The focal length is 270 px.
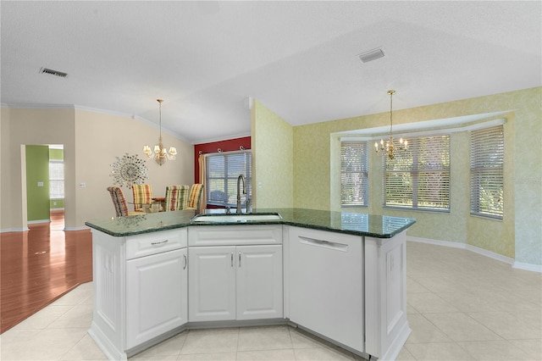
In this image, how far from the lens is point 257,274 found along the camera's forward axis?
209 cm

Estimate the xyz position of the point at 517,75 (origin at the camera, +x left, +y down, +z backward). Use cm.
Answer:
(-316, -134, -341)

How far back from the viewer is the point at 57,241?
515 cm

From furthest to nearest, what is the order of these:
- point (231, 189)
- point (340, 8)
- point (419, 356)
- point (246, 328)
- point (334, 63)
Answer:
point (231, 189) > point (334, 63) > point (340, 8) > point (246, 328) > point (419, 356)

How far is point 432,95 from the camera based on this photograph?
4125 mm

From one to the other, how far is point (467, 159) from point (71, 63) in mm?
6743

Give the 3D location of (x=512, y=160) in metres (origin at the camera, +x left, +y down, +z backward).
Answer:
(-3.48, -0.29, -3.84)

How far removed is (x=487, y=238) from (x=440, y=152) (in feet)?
5.37

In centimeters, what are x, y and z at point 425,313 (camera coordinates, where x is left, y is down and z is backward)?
(-140, 120, -241)

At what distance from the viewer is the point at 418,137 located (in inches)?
204

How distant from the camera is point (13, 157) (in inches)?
233

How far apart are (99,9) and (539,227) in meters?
6.08

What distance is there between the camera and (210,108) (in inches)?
228

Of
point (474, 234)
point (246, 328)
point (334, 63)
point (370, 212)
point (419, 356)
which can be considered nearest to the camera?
point (419, 356)

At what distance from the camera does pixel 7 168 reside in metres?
5.88

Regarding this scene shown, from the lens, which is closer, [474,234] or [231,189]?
[474,234]

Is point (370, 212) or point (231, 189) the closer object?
point (370, 212)

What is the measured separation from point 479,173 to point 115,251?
5358 mm

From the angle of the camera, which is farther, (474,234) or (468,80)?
(474,234)

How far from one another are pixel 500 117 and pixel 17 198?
30.9 ft

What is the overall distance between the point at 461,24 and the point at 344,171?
340 centimetres

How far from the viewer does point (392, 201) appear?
18.0 ft

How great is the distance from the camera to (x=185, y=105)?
5871 millimetres
